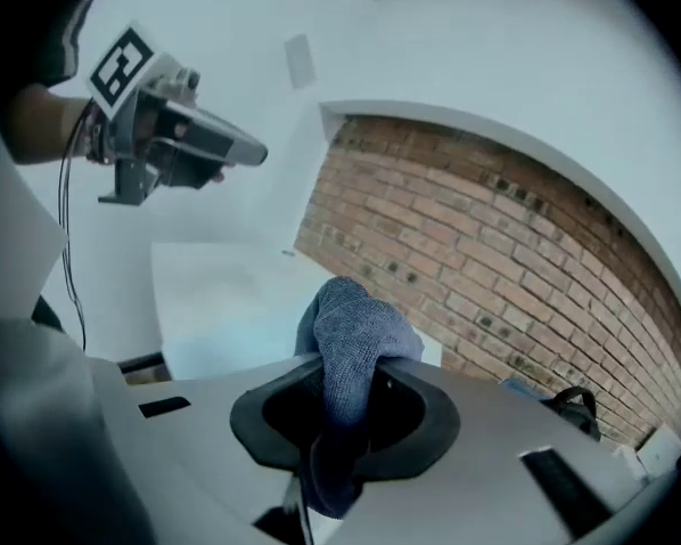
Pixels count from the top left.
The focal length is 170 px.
Operator: From where this photo was taken, how far away is the spot at column 351, row 332?
Robot: 0.088 m.
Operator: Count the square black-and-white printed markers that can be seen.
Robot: There is one square black-and-white marker.
Operator: Need depth of the spot at pixel column 385, row 275 from the camera.
Robot: 0.622 m.
Operator: Work out how far the spot at pixel column 331, row 368 is from the camera's viewpoint.
Robot: 0.079 m.
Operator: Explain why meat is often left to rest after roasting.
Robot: Resting lets the juices settle back through the meat, so less is lost when it is carved.
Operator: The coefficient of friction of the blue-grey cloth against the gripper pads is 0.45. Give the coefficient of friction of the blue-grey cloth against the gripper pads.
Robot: The coefficient of friction is 0.45.
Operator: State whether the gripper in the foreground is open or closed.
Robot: The gripper is closed on a bunched blue-grey cloth.
Operator: How far is it from the spot at pixel column 385, row 275 over to the spot at column 351, row 332?
Robot: 0.558 m.
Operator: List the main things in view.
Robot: In view are a blue-grey cloth, gripper jaws, a brick wall section, white walls, a white surface, and a hand with a grey device bearing a black-and-white marker.
